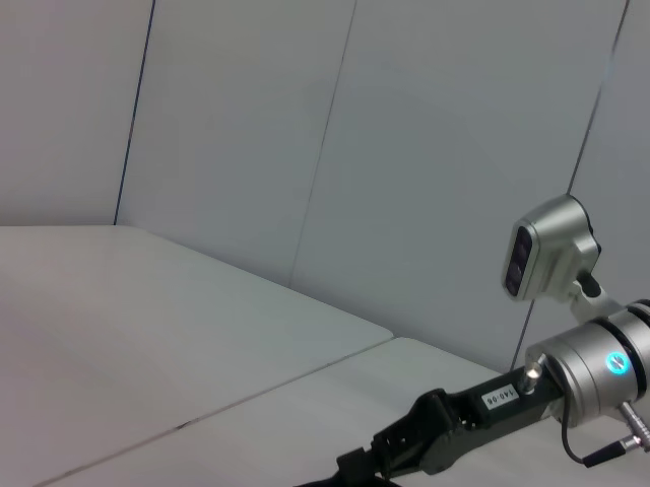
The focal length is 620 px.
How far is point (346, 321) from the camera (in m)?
0.916
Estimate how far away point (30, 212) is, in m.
1.008
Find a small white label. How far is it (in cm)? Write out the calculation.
Location: (500, 395)
Edges: (484, 403), (515, 390)
Span in pixels = sqrt((515 - 484)^2 + (403 - 390)^2) = 34 px
Physical span: about 2.3 cm
Distance from the camera = focal length * physical span / span in pixels = 620 * 2.3 / 34 = 41.9 cm
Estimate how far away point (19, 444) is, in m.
0.441
